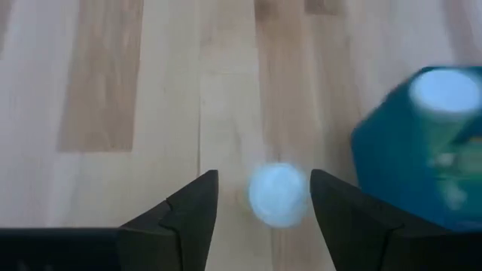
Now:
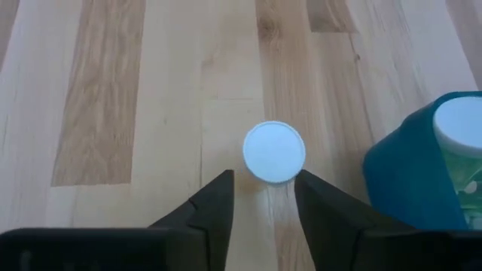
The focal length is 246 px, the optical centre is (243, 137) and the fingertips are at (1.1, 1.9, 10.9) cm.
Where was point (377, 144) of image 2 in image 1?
[363, 117]
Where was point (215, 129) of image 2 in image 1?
[212, 101]
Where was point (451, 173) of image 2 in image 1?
[430, 142]
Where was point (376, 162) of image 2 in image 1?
[362, 133]
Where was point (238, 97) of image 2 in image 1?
[234, 72]
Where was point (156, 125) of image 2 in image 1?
[156, 96]
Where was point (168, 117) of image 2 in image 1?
[168, 89]
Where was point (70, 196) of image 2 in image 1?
[74, 162]
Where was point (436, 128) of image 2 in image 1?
[417, 99]
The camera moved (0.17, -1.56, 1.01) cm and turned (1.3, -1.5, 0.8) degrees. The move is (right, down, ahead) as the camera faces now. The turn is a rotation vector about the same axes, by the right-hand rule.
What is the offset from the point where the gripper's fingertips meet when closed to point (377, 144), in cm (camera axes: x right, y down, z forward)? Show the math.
In image 1: (363, 117)
Lens distortion: small
Corrected for the turn = (363, 117) rotated by (-1.3, 1.5, -0.8) degrees = (371, 121)
Disparity in y = 121 - 144 = -23 px
Pixels from centre = 121 - 137 = -16 px
Depth = (focal length * move down - pixels from centre * move ahead) / disparity = (246 * (-1.56) - (-16) * 1.01) / (-23) = (-383.76 - (-16.16)) / (-23) = -367.6 / (-23) = 16.0 cm
Right of the camera = (x - centre x) * depth / focal length = (377 - 243) * 16.0 / 246 = 8.7 cm
Down from the camera = (y - centre y) * depth / focal length = (144 - 137) * 16.0 / 246 = 0.5 cm
From the fingertips = (right, down, depth) - fingertips = (8.7, 0.5, 16.0) - (1.1, 1.9, 10.9) = (7.6, -1.4, 5.1) cm
Between the fingers? no
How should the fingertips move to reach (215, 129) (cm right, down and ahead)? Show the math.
In image 1: (212, 101)
Lens distortion: small
Corrected for the turn = (212, 101) rotated by (-1.3, 1.5, -0.8) degrees = (218, 107)
Disparity in y = 107 - 129 = -22 px
Pixels from centre = 107 - 137 = -30 px
Depth = (focal length * move down - pixels from centre * move ahead) / disparity = (246 * (-1.56) - (-30) * 1.01) / (-22) = (-383.76 - (-30.3)) / (-22) = -353.46 / (-22) = 16.1 cm
Right of the camera = (x - centre x) * depth / focal length = (215 - 243) * 16.1 / 246 = -1.8 cm
Down from the camera = (y - centre y) * depth / focal length = (129 - 137) * 16.1 / 246 = -0.5 cm
From the fingertips = (right, down, depth) - fingertips = (-1.8, -0.5, 16.1) - (1.1, 1.9, 10.9) = (-2.9, -2.4, 5.2) cm
Between the fingers? no
